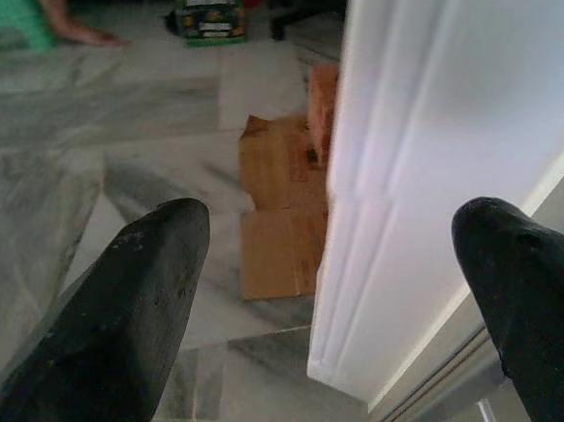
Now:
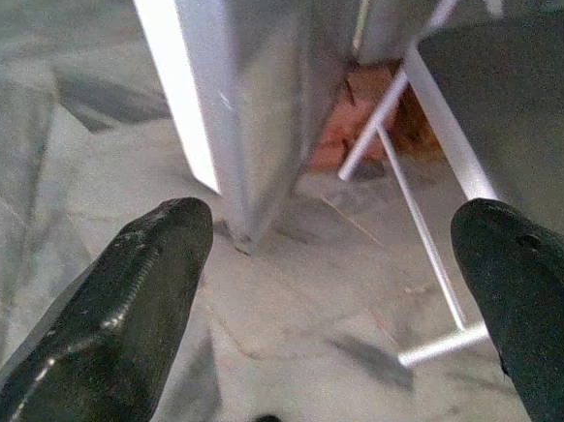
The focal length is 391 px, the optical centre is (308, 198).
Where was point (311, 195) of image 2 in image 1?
hidden
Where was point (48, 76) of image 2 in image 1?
[99, 165]
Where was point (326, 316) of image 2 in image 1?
out of view
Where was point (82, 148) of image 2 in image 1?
hidden
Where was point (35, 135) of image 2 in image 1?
[74, 225]
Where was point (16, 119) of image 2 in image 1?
[60, 206]
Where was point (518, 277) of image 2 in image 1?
on the gripper
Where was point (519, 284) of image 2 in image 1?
on the gripper
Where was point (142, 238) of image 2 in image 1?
on the gripper
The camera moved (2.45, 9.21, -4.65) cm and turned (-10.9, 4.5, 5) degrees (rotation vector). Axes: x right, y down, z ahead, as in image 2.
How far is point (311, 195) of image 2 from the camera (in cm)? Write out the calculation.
Match in image 1: hidden, so can't triangulate
Estimated depth ≈ 87.3 cm
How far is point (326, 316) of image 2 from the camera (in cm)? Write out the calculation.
Match in image 1: out of view, so can't triangulate
Estimated depth ≈ 74.7 cm
